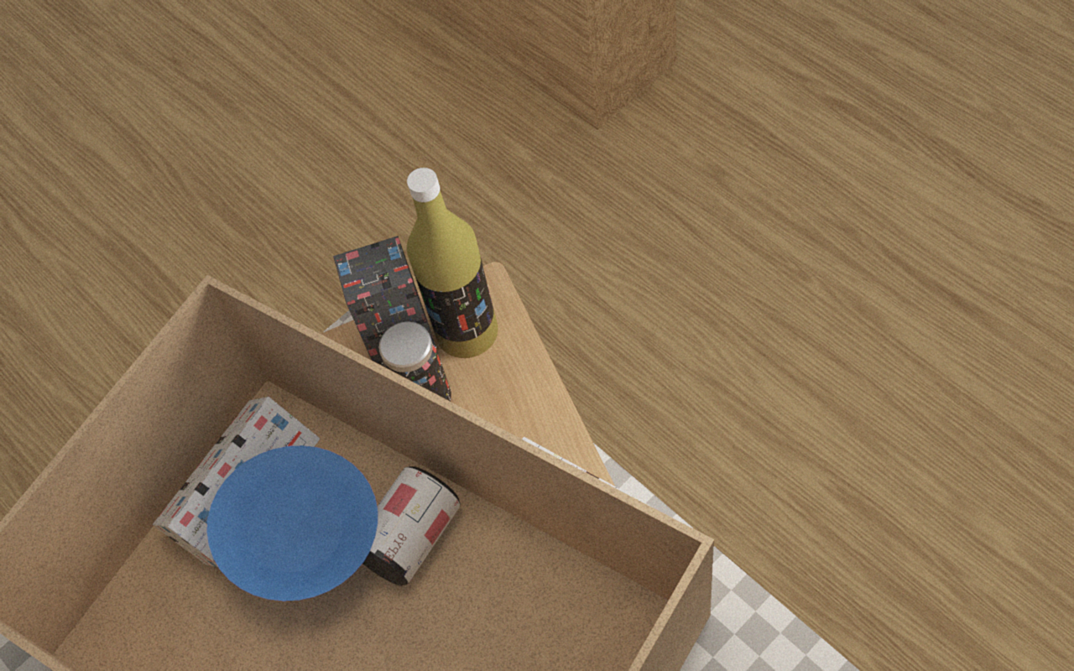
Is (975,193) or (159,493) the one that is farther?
(975,193)

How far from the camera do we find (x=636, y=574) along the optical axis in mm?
1325

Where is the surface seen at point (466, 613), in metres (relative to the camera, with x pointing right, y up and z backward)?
(-0.075, -0.296, -1.352)

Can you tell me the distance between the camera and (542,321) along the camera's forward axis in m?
2.385

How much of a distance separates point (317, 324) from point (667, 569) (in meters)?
1.326

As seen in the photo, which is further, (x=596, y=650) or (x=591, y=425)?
(x=591, y=425)

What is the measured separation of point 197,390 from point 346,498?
209 mm

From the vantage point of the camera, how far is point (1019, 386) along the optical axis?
2219mm

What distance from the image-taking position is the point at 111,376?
7.949 feet

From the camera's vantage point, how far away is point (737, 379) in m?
2.282

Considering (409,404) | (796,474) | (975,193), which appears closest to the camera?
(409,404)

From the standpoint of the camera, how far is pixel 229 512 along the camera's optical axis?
134.0cm

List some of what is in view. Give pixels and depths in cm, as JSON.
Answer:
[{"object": "box", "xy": [379, 291], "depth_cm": 135.2}, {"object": "can", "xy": [409, 524], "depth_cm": 133.4}]

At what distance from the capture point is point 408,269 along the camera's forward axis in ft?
4.469

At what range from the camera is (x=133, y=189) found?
2.648m

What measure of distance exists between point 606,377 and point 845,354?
0.432 meters

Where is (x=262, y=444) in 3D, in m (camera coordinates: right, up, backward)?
(-0.299, -0.118, -1.382)

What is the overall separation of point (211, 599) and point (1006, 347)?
1.500m
